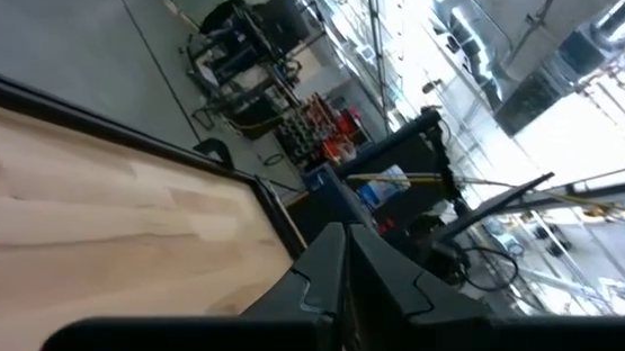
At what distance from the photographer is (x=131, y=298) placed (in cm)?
29.1

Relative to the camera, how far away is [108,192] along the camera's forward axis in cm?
34.2

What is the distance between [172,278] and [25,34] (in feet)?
6.329

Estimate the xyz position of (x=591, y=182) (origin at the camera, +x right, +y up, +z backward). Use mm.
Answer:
(2350, -61, -3033)

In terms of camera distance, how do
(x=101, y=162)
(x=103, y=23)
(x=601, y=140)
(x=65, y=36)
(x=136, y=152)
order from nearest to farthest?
(x=101, y=162)
(x=136, y=152)
(x=65, y=36)
(x=103, y=23)
(x=601, y=140)

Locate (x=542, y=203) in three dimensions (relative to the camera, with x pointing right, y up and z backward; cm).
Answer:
(220.8, -26.5, -347.3)

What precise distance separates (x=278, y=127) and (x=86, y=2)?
1904 millimetres

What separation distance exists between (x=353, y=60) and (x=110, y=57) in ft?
9.234

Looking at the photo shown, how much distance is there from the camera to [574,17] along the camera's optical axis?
246.8 centimetres

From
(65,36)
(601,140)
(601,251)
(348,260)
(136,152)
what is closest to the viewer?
(348,260)

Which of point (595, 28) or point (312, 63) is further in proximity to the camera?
point (312, 63)

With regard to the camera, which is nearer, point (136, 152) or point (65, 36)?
point (136, 152)

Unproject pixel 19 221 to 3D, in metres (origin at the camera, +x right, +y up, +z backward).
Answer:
(-0.203, -0.032, -0.250)

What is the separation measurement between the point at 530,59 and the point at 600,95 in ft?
1.946

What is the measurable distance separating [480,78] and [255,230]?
3760 mm

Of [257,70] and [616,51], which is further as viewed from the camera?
[257,70]

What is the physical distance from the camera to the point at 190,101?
2.893 metres

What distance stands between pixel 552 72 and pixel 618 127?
0.686 metres

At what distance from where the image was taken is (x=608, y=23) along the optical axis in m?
2.092

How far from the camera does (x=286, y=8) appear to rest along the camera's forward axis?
11.003ft

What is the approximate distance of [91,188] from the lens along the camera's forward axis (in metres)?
0.325

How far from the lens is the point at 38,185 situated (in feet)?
0.919

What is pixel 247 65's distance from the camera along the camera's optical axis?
3.407 meters
